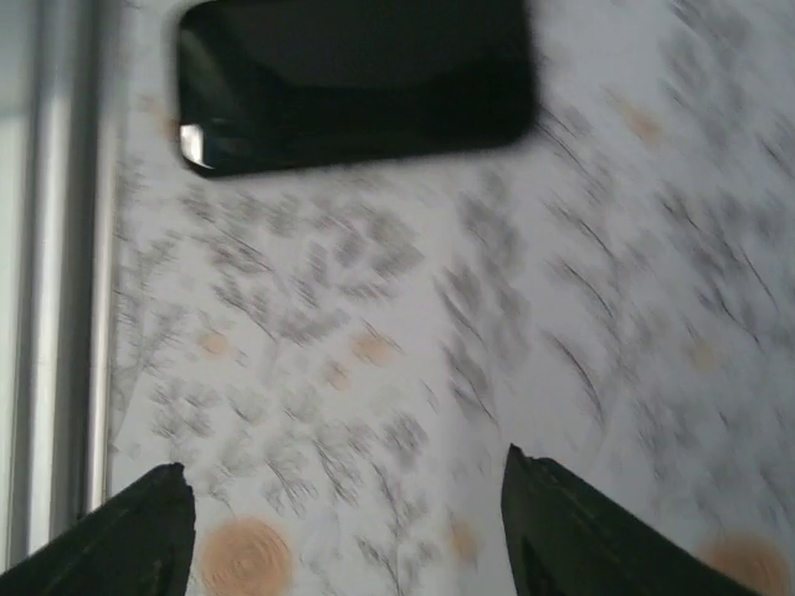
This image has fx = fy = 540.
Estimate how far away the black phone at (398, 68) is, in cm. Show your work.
Physical size ≈ 15.1 cm
Edges: (177, 92), (533, 55)
Size in the image = √((533 − 177)² + (92 − 55)²) = 358 px
Distance from the camera = focal length × physical size / size in the image = 540 × 15.1 / 358 = 22.8 cm
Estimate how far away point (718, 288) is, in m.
0.220
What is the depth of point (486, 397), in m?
0.223
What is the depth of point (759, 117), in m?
0.222
